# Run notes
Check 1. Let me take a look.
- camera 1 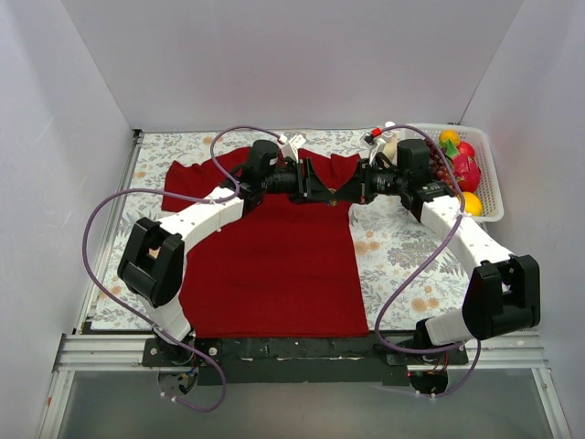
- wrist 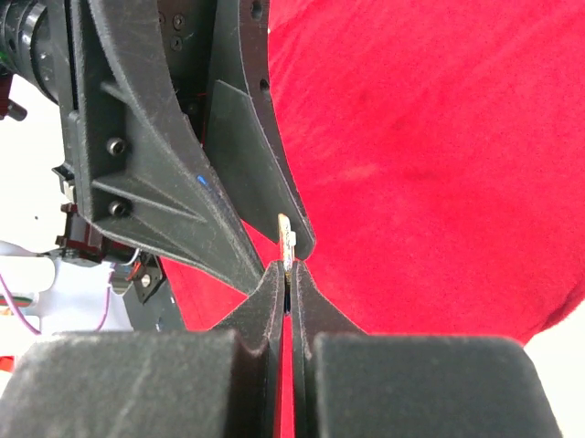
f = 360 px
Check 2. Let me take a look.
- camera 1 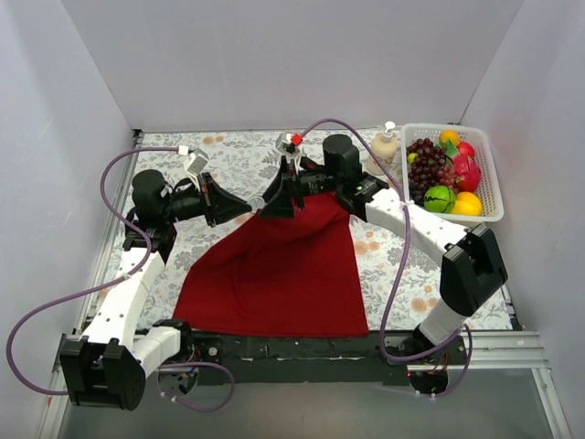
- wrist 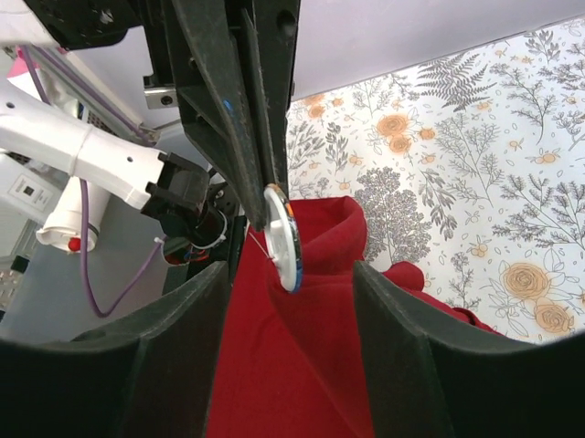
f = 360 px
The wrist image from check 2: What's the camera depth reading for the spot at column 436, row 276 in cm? Around 39.3 cm.
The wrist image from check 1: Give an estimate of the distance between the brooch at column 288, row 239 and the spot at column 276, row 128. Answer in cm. I get 5.3 cm.
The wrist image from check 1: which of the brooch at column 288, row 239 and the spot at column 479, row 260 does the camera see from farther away The spot at column 479, row 260 is further.
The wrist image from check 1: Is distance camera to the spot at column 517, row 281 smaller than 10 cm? no
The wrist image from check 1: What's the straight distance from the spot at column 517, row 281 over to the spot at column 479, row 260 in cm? Around 3.1 cm.
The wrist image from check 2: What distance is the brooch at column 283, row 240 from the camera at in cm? Roughly 13.1 cm from the viewpoint.
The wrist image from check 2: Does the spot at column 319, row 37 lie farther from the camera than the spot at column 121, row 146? yes
